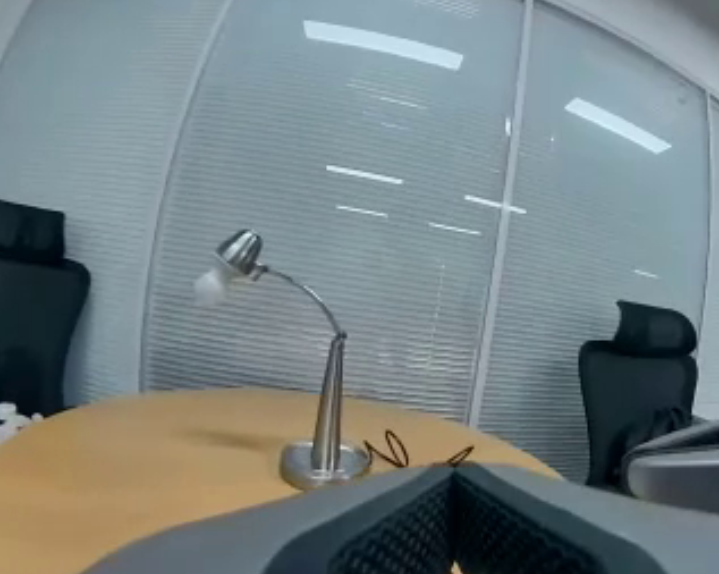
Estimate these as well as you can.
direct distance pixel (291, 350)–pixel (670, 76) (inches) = 80.2
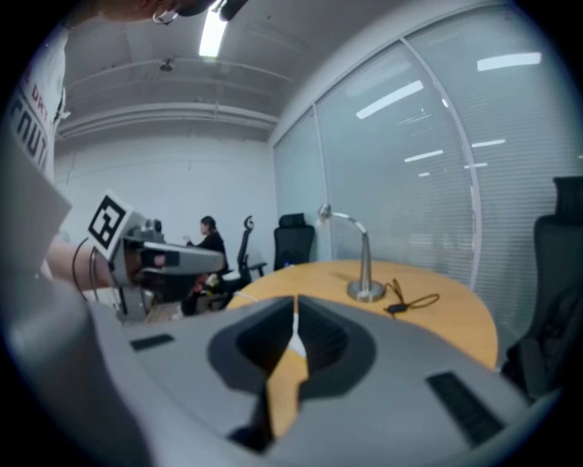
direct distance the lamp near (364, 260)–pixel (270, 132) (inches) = 105.7
